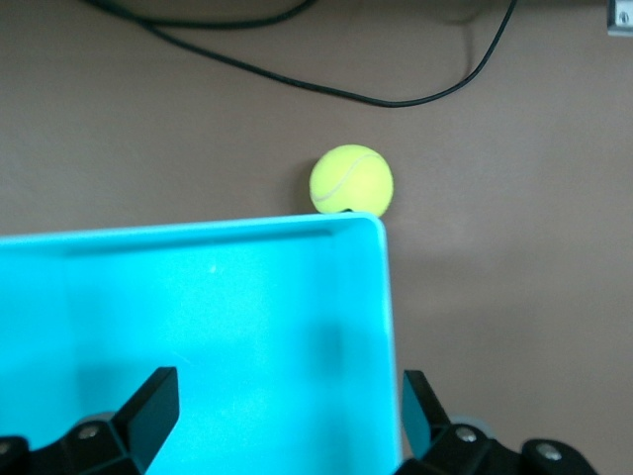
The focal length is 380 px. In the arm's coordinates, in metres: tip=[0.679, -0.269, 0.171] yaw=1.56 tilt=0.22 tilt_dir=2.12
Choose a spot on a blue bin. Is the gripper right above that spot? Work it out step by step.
Blue bin: at (267, 311)
Spot straight below the gripper: (268, 308)
Gap right in the image: about 0.000 m
Gap up in the image: about -0.002 m
Image right, in the arm's axes = (cos(yaw), sin(yaw)) = (cos(1.56), sin(1.56)) = (0.011, 1.000)
Image up, in the arm's axes = (-sin(yaw), cos(yaw)) = (-1.000, 0.011)
Move = gap right * image right + gap up * image up = 0.000 * (0.011, 1.000) + (-0.002) * (-1.000, 0.011) = (0.002, 0.000) m
Goal = tip + move = (0.679, -0.269) + (0.002, 0.000) = (0.681, -0.269) m
Distance to move = sqrt(0.002^2 + 0.000^2) = 0.002 m
Lined up (within 0.02 m)? 0.002 < 0.02, so yes
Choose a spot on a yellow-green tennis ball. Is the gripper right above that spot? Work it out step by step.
Yellow-green tennis ball: at (350, 178)
Spot straight below the gripper: (268, 308)
Gap right in the image: about 0.063 m
Gap up in the image: about 0.106 m
Image right, in the arm's axes = (cos(yaw), sin(yaw)) = (cos(1.56), sin(1.56)) = (0.011, 1.000)
Image up, in the arm's axes = (-sin(yaw), cos(yaw)) = (-1.000, 0.011)
Move = gap right * image right + gap up * image up = 0.063 * (0.011, 1.000) + 0.106 * (-1.000, 0.011) = (-0.105, 0.064) m
Goal = tip + move = (0.679, -0.269) + (-0.105, 0.064) = (0.574, -0.205) m
Distance to move = sqrt((-0.105)^2 + 0.064^2) = 0.123 m
Lined up (within 0.02 m)? 0.123 >= 0.02, so no
